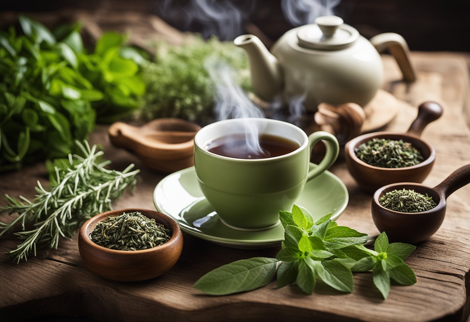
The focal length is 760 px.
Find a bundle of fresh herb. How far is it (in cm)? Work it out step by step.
Location: (315, 260)
Edges: (199, 278), (413, 248)
Size in the image = sqrt((413 - 199)^2 + (278 - 248)^2) = 216 px
Real size ≈ 15.7 cm
Depth = focal length * real size / size in the image = 760 * 15.7 / 216 = 55.2 cm
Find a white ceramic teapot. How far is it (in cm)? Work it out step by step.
Location: (322, 63)
Edges: (250, 66), (408, 60)
Size in the image = sqrt((408 - 250)^2 + (66 - 60)^2) = 158 px
Real size ≈ 16.1 cm
Depth = focal length * real size / size in the image = 760 * 16.1 / 158 = 77.4 cm
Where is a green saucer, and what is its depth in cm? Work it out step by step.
Location: (209, 224)
Edges: (157, 210), (346, 204)
Size in the image = sqrt((346 - 157)^2 + (210 - 204)^2) = 189 px
Real size ≈ 15.6 cm
Depth = focal length * real size / size in the image = 760 * 15.6 / 189 = 62.7 cm
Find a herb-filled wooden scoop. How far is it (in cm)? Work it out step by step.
Location: (393, 153)
Edges: (353, 176), (441, 113)
Size in the image = sqrt((441 - 353)^2 + (176 - 113)^2) = 108 px
Real size ≈ 9.6 cm
Depth = focal length * real size / size in the image = 760 * 9.6 / 108 = 67.6 cm
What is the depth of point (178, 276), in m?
0.57
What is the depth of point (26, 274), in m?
0.57
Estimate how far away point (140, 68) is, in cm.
89.0
